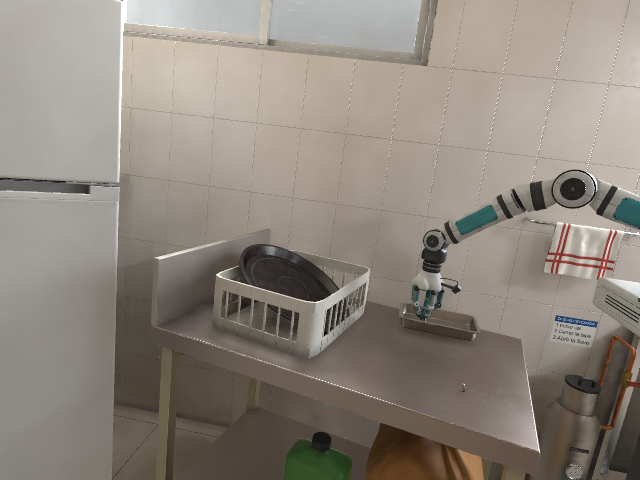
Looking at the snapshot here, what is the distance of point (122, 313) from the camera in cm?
212.9

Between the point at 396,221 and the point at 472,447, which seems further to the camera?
the point at 396,221

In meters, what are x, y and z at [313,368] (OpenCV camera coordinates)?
(-0.017, 0.346, 1.152)

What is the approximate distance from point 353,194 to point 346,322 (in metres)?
0.64

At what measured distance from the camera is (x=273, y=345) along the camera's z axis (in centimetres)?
123.3

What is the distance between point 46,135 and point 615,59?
77.11 inches

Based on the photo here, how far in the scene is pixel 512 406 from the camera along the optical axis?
42.85 inches

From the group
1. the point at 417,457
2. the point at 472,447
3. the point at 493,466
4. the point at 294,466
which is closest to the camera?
the point at 472,447

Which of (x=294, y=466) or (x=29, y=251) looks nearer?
(x=29, y=251)

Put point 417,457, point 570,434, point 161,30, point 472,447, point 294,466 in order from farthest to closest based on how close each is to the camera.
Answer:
point 161,30
point 570,434
point 294,466
point 417,457
point 472,447

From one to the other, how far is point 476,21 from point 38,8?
57.68 inches

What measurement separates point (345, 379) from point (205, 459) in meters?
0.85

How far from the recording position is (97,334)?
137.2 centimetres

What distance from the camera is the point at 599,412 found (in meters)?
1.88

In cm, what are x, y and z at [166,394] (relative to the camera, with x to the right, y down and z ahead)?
(-48.2, 48.6, 134.6)

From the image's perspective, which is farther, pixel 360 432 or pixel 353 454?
pixel 360 432

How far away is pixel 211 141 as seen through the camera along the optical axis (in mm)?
1900

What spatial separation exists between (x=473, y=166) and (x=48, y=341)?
5.399 feet

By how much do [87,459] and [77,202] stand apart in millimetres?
881

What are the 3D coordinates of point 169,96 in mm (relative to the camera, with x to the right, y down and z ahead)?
(-664, -633, 1888)

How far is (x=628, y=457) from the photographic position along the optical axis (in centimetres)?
190.1

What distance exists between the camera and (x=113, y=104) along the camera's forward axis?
124.2 centimetres

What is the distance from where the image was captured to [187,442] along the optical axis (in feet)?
6.65
